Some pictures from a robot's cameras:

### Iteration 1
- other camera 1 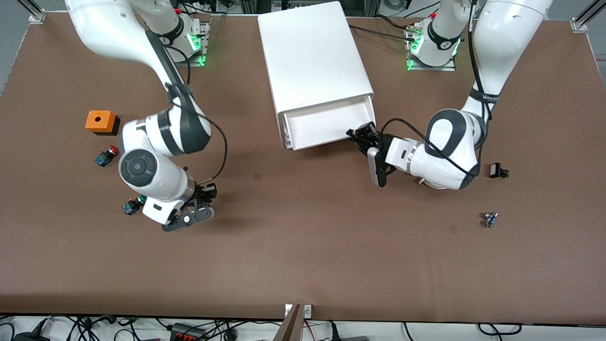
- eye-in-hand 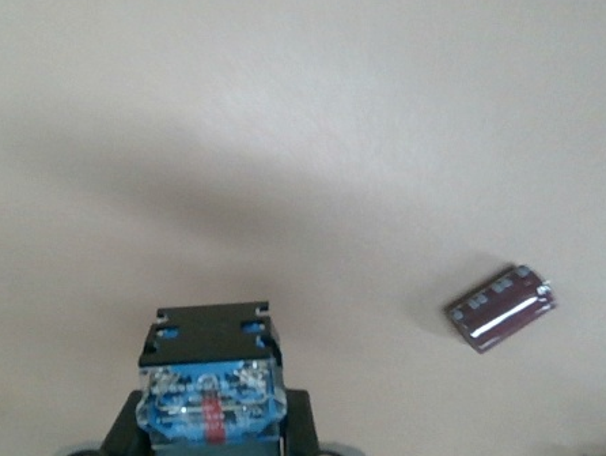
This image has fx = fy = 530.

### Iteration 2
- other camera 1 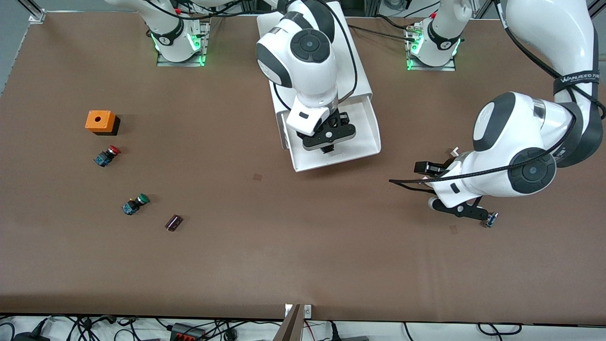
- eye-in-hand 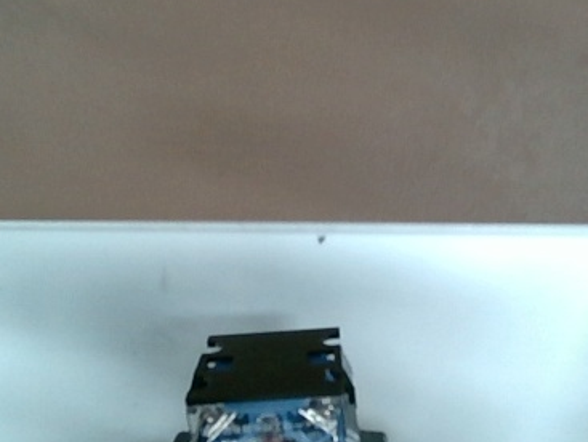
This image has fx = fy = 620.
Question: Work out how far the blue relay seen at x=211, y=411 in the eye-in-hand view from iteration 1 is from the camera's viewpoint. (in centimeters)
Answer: The blue relay seen at x=211, y=411 in the eye-in-hand view from iteration 1 appears at a camera distance of 12.8cm.

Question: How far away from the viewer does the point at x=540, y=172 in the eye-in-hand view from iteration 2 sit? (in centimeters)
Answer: Looking through the camera, the point at x=540, y=172 in the eye-in-hand view from iteration 2 is about 38.1cm away.

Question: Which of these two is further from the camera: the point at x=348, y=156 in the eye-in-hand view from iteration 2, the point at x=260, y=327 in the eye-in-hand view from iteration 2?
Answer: Out of the point at x=348, y=156 in the eye-in-hand view from iteration 2 and the point at x=260, y=327 in the eye-in-hand view from iteration 2, the one further from the camera is the point at x=348, y=156 in the eye-in-hand view from iteration 2.

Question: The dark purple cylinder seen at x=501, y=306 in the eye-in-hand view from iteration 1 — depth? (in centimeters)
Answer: The distance between the lens and the dark purple cylinder seen at x=501, y=306 in the eye-in-hand view from iteration 1 is 30.6cm.

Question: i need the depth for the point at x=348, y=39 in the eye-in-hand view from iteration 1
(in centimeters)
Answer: From where the picture was taken, the point at x=348, y=39 in the eye-in-hand view from iteration 1 is about 30.1cm away.

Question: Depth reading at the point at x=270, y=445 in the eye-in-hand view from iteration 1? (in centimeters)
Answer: The distance from the camera to the point at x=270, y=445 in the eye-in-hand view from iteration 1 is 13.1cm.

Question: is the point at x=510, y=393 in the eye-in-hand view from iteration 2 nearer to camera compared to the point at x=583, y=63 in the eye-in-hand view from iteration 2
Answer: Yes

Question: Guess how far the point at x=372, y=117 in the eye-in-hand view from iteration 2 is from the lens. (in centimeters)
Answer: The picture puts the point at x=372, y=117 in the eye-in-hand view from iteration 2 at a depth of 39.7cm.

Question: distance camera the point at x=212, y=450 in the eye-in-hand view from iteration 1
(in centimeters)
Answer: Along the camera's viewing axis, the point at x=212, y=450 in the eye-in-hand view from iteration 1 is 12.9cm out.

